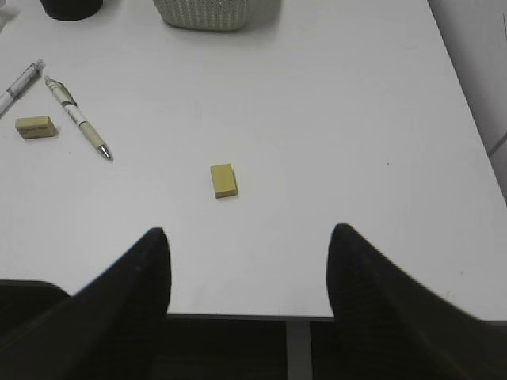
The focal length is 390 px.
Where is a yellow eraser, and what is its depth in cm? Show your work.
Position in the image: (223, 174)
Opposite edges: (221, 164), (227, 196)
Span in pixels = √((227 − 221)² + (196 − 164)²) = 33 px
Real span ≈ 3.4 cm
Distance = focal length × real span ÷ span in pixels = 390 × 3.4 ÷ 33 = 40.2 cm
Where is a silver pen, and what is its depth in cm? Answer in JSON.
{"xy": [57, 87], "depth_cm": 44.1}
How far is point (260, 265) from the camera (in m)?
0.344
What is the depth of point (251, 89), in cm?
46.3
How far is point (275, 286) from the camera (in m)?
0.334
